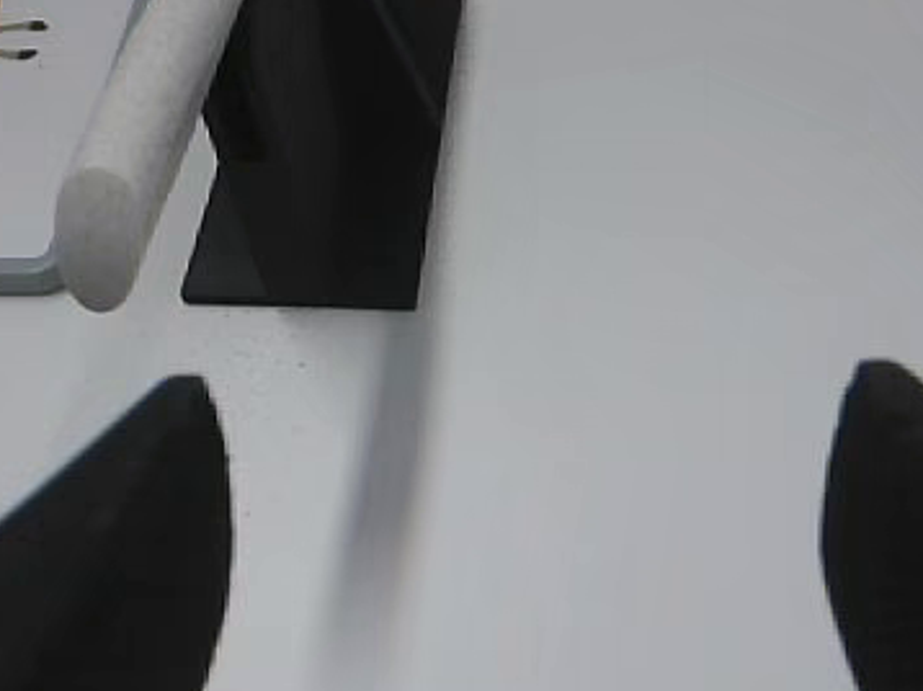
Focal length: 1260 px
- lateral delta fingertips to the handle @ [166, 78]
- Left by 3.0 inches.
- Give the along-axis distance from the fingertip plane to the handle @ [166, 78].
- About 6.6 inches.
